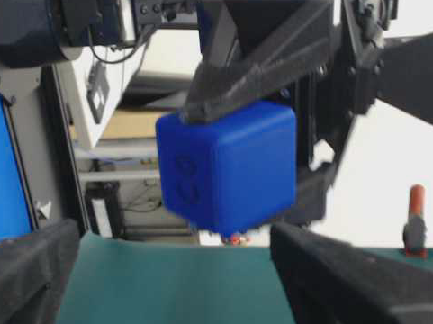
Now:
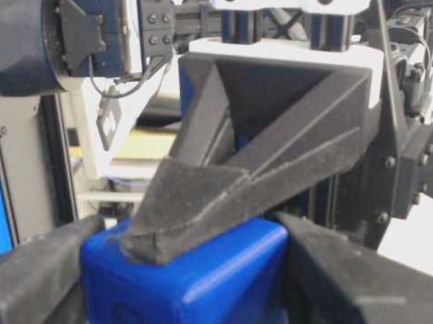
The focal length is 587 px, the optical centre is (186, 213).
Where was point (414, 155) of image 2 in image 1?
[369, 66]
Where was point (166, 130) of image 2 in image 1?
[147, 109]
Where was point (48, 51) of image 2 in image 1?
[52, 24]
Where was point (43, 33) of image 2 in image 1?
[48, 8]
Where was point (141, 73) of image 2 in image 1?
[135, 40]
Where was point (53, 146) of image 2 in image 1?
[53, 117]
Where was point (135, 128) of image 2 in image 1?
[119, 106]
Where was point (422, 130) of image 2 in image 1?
[375, 50]
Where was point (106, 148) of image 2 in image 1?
[97, 122]
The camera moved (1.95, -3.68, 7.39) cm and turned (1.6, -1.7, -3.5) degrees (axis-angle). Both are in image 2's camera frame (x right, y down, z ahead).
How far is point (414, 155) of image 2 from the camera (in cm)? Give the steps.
Match in image 1: (369, 66)
Lens distortion: small
With the camera's turn undone = (369, 66) rotated by (-1.6, 1.7, 3.5) degrees = (395, 94)
Parallax in y = 94 - 155 = -61 px
Pixels from centre = 94 - 213 = -119 px
Depth = (focal length * move down - pixels from centre * move ahead) / parallax = (587 * (-3.68) - (-119) * 7.39) / (-61) = (-2160.16 - (-879.41)) / (-61) = -1280.75 / (-61) = 21.0 cm
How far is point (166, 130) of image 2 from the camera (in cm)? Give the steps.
Match in image 1: (147, 109)
Lens distortion: small
With the camera's turn undone = (147, 109) rotated by (-1.6, 1.7, 3.5) degrees = (170, 124)
Parallax in y = 124 - 130 = -6 px, too small to triangulate
Estimated depth ~ 240.0 cm
